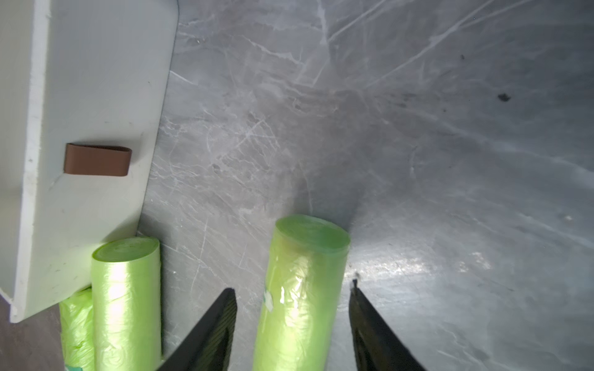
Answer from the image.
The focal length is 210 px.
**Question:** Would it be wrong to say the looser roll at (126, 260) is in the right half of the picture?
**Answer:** yes

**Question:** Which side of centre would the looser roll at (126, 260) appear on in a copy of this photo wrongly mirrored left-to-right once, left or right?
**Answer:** right

